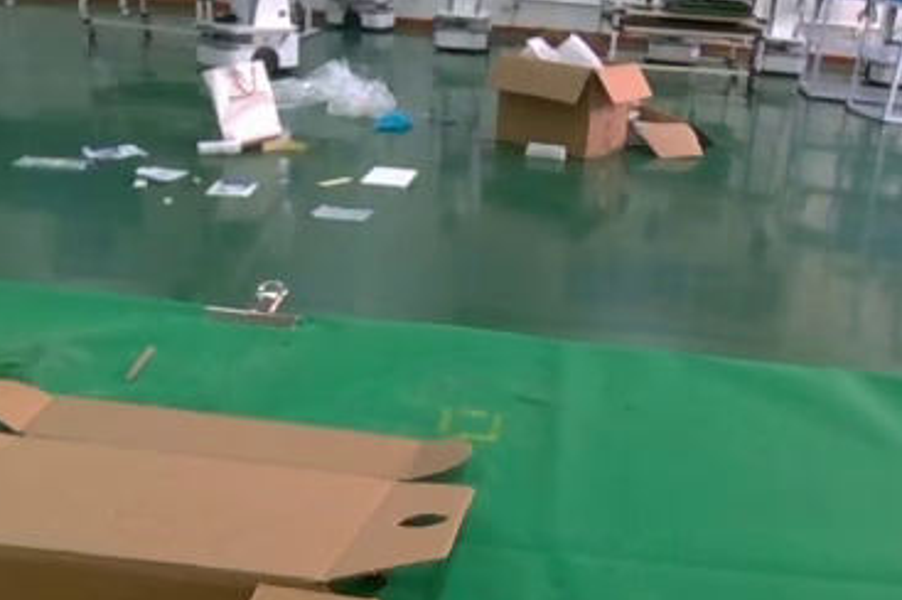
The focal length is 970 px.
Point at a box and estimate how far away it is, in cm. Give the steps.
Location: (564, 104)
Endpoints: (500, 102), (627, 114)
Apparent size = √((627 − 500)² + (114 − 102)²) = 128 px
True size ≈ 55.1 cm
Distance from the camera = focal length × true size ÷ apparent size = 970 × 55.1 ÷ 128 = 417.6 cm
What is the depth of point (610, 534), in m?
0.54
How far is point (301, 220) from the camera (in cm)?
323.1
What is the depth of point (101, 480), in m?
0.51
